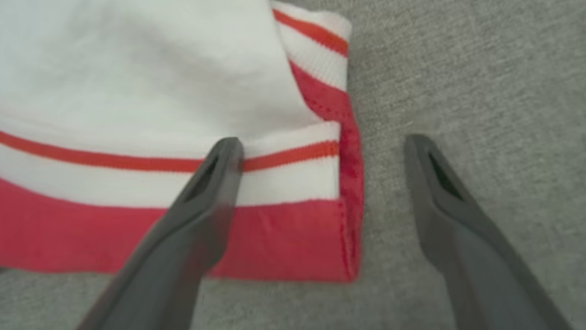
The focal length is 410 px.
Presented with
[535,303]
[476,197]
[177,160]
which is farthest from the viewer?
[177,160]

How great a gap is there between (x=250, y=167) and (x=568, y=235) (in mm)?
72

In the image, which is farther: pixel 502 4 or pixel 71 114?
pixel 71 114

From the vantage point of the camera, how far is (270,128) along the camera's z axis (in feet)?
0.341

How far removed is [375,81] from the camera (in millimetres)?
101

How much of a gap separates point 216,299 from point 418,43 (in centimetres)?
8.2

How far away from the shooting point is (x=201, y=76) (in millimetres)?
103

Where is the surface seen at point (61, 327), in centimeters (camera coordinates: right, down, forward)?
(-6.6, 4.6, 12.2)

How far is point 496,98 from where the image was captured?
3.57 inches

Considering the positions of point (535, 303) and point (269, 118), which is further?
point (269, 118)

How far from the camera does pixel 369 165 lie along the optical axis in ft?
0.326

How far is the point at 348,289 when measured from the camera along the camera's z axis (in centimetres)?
9.6

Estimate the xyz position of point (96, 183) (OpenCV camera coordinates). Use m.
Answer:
(-0.055, 0.005, 0.116)

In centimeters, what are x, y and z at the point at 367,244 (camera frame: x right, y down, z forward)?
(1.7, 1.8, 9.6)

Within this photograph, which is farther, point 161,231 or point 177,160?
point 177,160

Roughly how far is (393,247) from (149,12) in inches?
3.28

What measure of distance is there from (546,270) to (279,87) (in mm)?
70

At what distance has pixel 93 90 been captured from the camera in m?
0.115

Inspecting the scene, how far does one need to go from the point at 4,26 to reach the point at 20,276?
7.7cm

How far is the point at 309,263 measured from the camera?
9.9 cm

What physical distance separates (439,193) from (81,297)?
10.3 centimetres

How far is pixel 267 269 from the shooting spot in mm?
103

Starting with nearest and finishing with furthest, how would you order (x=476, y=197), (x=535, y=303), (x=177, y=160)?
(x=535, y=303) → (x=476, y=197) → (x=177, y=160)
